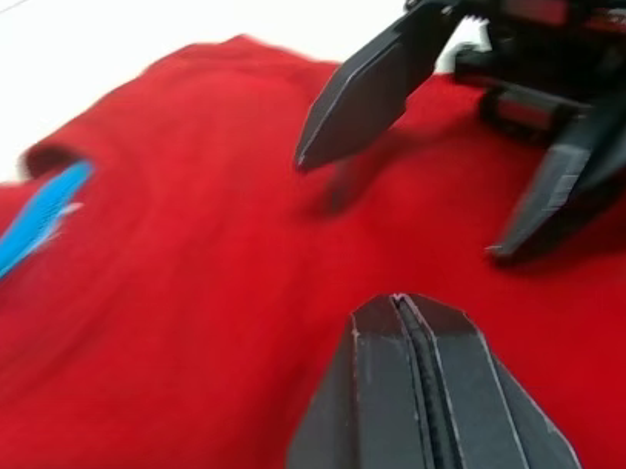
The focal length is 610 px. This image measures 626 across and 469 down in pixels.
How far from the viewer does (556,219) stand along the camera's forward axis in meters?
0.145

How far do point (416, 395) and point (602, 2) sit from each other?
0.136m

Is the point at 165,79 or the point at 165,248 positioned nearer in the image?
the point at 165,248

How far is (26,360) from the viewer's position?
126 mm

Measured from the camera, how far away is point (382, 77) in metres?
0.188

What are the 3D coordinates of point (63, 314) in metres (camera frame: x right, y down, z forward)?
(-0.056, 0.018, 0.136)

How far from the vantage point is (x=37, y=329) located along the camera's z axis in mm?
133

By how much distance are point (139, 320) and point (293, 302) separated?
0.034m

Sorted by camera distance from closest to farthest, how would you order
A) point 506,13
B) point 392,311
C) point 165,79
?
point 392,311 < point 506,13 < point 165,79

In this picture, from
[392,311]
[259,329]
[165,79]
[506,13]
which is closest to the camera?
[392,311]

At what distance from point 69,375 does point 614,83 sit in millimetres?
158

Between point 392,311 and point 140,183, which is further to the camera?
point 140,183

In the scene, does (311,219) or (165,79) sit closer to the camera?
(311,219)

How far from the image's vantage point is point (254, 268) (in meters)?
0.147

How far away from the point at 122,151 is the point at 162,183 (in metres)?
0.033

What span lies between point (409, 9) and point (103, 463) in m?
0.155

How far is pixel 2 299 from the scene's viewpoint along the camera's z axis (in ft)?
0.468

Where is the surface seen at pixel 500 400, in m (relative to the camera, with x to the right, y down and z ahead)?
(0.021, 0.019, 0.067)

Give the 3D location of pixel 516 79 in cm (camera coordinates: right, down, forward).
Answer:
(6.4, -4.9, 19.1)

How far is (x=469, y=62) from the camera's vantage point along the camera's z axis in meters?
0.199

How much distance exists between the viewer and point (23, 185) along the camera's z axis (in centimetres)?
19.8

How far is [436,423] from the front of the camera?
6.4cm
